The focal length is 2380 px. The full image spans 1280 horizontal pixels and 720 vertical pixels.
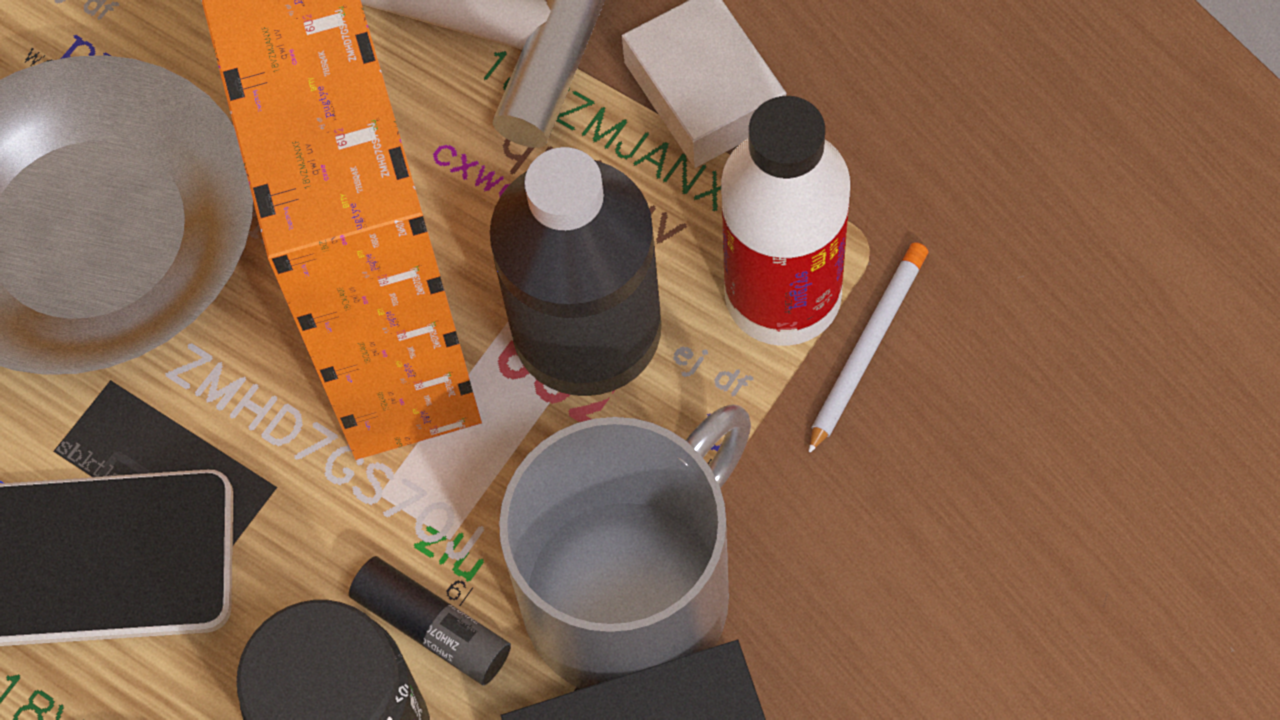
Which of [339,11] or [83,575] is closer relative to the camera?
[339,11]

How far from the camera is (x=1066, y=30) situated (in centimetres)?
111.4

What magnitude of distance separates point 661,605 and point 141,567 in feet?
0.732

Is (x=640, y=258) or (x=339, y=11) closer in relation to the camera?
(x=339, y=11)

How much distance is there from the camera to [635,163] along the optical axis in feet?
3.588

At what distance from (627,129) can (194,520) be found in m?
0.267

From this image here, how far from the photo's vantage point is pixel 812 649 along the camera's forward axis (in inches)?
39.43

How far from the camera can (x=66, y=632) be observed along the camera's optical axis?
3.307ft

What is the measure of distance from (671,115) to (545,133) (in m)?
0.058

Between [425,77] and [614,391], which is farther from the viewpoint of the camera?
[425,77]

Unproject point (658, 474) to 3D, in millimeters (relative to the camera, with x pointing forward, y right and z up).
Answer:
(982, 8, -47)

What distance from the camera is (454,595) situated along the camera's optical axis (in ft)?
3.330

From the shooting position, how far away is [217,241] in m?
1.071

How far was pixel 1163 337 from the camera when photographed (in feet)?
3.446

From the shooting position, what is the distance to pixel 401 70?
3.671ft

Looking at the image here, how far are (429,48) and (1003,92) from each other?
0.269m

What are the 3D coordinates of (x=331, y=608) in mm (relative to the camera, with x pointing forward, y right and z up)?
(913, -118, -95)
